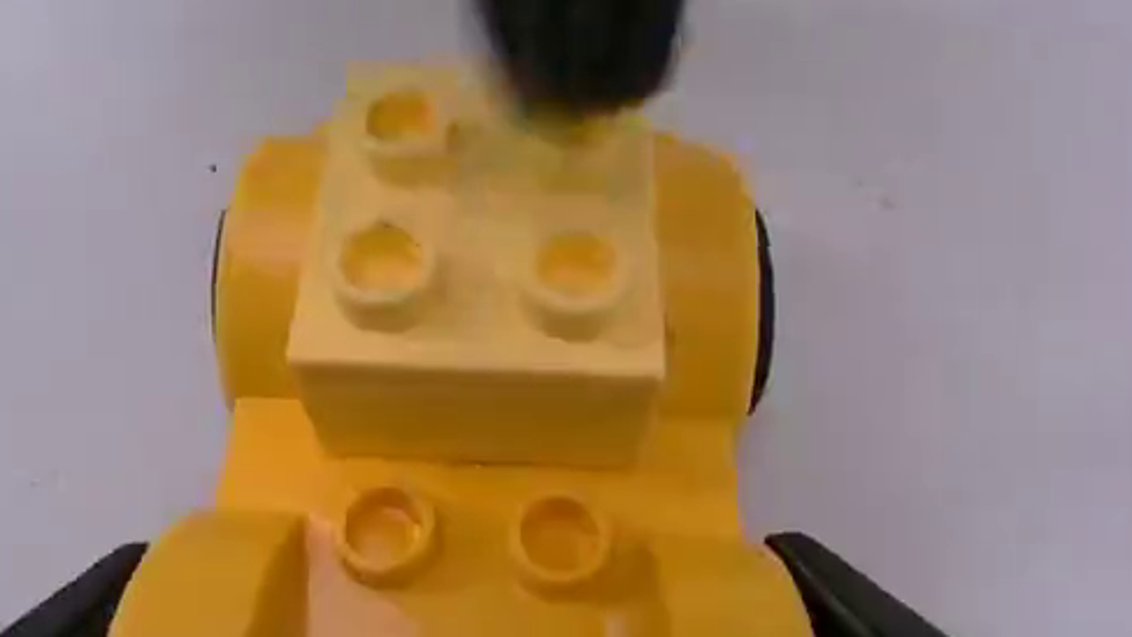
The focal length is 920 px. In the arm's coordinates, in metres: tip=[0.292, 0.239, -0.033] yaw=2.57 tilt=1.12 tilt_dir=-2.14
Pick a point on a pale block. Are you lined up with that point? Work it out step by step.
Pale block: at (479, 377)
Going straight down, the gripper lands at: (467, 591)
Gap right in the picture ≈ 0.001 m
Gap up in the picture ≈ 0.009 m
Picture right, in the arm's axes = (cos(yaw), sin(yaw)) = (cos(2.57), sin(2.57)) = (-0.841, 0.541)
Picture up, in the arm's axes = (-sin(yaw), cos(yaw)) = (-0.541, -0.841)
Move = gap right · picture right + gap up · picture up = 0.001 · (-0.841, 0.541) + 0.009 · (-0.541, -0.841) = (-0.006, -0.007) m
New position = tip + move = (0.292, 0.239) + (-0.006, -0.007) = (0.286, 0.232) m
Length of the move = √((-0.006)² + (-0.007)²) = 0.009 m
Lined up (within 0.02 m)? 0.009 < 0.02, so yes
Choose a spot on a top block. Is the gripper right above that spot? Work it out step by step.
Top block: at (479, 328)
Going straight down, the gripper lands at: (467, 591)
Gap right in the picture ≈ 0.001 m
Gap up in the picture ≈ 0.013 m
Picture right, in the arm's axes = (cos(yaw), sin(yaw)) = (cos(2.57), sin(2.57)) = (-0.841, 0.541)
Picture up, in the arm's axes = (-sin(yaw), cos(yaw)) = (-0.541, -0.841)
Move = gap right · picture right + gap up · picture up = 0.001 · (-0.841, 0.541) + 0.013 · (-0.541, -0.841) = (-0.008, -0.010) m
New position = tip + move = (0.292, 0.239) + (-0.008, -0.010) = (0.284, 0.229) m
Length of the move = √((-0.008)² + (-0.010)²) = 0.013 m
Lined up (within 0.02 m)? 0.013 < 0.02, so yes
